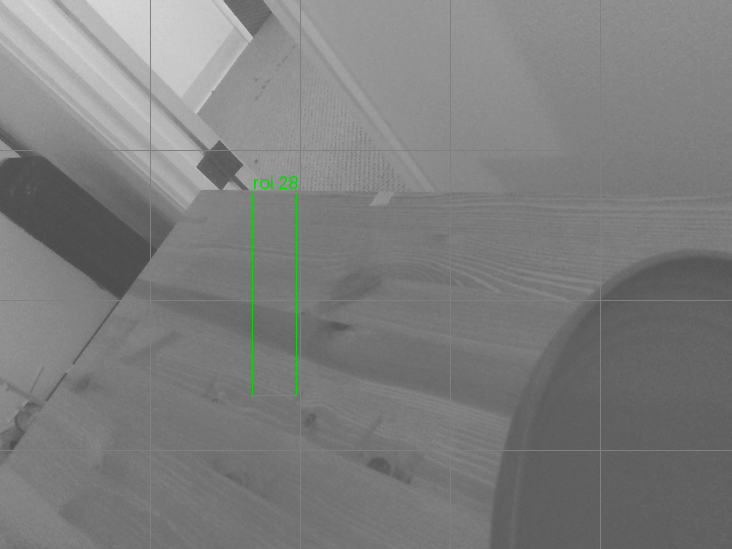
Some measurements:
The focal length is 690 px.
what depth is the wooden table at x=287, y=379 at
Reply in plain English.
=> 0.54 meters or so.
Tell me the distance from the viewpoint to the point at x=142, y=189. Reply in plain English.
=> It's roughly 2.04 meters from the lens.
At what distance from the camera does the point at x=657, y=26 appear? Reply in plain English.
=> 0.70 meters, roughly.
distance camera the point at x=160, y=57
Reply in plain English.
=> Roughly 3.10 meters.
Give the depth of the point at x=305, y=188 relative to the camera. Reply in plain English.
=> The point at x=305, y=188 sits about 2.32 meters away.
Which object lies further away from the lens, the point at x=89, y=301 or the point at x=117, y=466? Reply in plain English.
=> The more distant is the point at x=89, y=301.
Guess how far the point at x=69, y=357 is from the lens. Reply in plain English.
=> 2.44 meters.
